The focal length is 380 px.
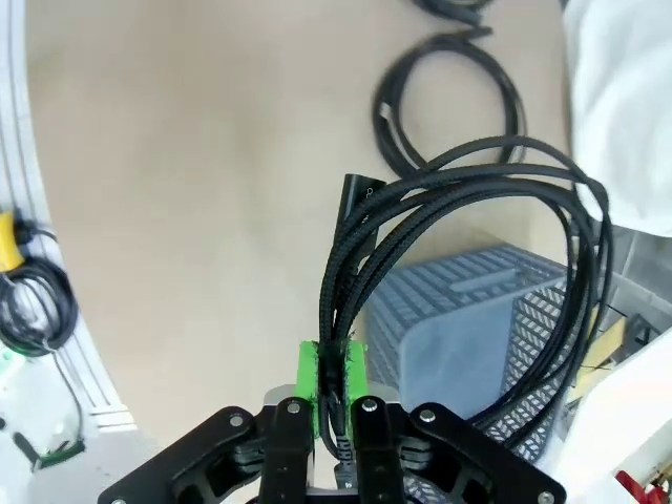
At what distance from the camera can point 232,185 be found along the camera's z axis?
329 millimetres

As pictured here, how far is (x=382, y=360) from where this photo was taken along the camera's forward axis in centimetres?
34.5

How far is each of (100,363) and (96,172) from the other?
32.8cm

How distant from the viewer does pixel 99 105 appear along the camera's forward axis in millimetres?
272

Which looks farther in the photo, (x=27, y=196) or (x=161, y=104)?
(x=27, y=196)

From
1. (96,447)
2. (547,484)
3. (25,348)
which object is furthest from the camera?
(96,447)

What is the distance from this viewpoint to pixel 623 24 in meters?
0.274

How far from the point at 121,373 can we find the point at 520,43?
58.0cm

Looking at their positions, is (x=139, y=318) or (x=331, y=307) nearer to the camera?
(x=331, y=307)

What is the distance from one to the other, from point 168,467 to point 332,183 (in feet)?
0.993

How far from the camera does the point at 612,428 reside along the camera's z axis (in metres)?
0.768

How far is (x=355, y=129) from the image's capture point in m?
0.339

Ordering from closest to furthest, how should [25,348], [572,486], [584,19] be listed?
[584,19] → [25,348] → [572,486]

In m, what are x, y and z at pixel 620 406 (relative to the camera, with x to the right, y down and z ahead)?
(0.739, 0.383, 0.733)

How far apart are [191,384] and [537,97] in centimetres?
51.4

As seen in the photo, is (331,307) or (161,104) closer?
(331,307)

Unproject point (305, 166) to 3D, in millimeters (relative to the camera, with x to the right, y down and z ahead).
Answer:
(-28, -85, 339)

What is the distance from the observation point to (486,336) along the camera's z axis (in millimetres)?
463

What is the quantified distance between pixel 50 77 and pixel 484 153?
1.456 ft

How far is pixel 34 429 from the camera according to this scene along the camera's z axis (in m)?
0.429

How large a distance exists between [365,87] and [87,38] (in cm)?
26.7

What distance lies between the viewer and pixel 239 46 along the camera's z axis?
0.288 meters

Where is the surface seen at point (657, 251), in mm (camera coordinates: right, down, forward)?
(1764, -44, 1537)
